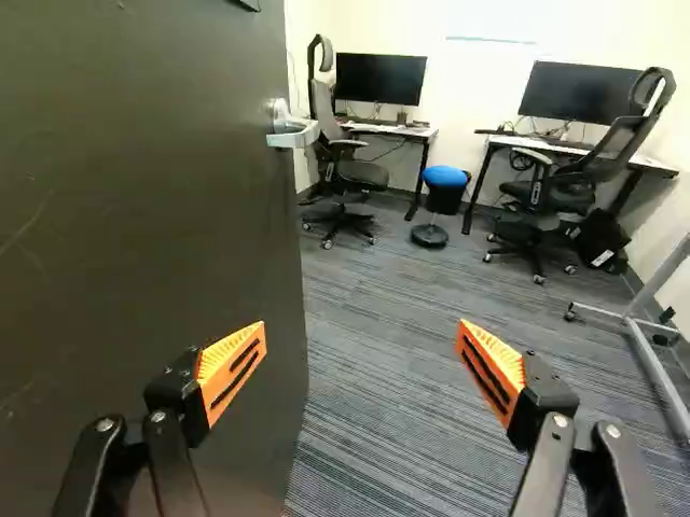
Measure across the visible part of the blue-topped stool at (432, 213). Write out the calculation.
Actual size ≈ 59.8 cm
Endpoints: (421, 244), (450, 166)
Size in pixels = √((450 - 421)² + (244 - 166)²) = 83 px
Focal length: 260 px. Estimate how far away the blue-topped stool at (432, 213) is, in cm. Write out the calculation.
Depth = focal length · actual size / size in pixels = 260 · 59.8 / 83 = 187.3 cm
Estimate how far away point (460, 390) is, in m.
1.124
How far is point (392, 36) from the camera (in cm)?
222.6
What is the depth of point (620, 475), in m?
0.082
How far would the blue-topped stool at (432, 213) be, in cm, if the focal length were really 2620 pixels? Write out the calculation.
Depth = focal length · actual size / size in pixels = 2620 · 59.8 / 83 = 1887.7 cm
